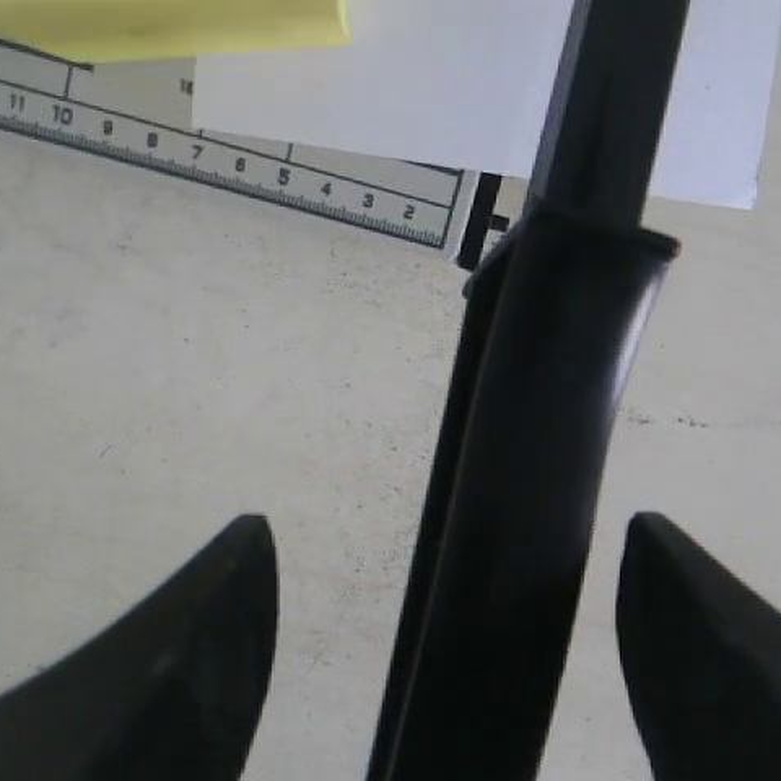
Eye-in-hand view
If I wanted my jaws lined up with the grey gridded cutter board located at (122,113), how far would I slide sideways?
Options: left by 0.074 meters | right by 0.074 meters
left by 0.074 meters
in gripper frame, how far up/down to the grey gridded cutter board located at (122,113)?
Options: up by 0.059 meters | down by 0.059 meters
up by 0.059 meters
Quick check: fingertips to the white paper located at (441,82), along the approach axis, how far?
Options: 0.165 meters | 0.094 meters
0.094 meters
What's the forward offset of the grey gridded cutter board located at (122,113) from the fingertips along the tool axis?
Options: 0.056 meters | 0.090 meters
0.090 meters
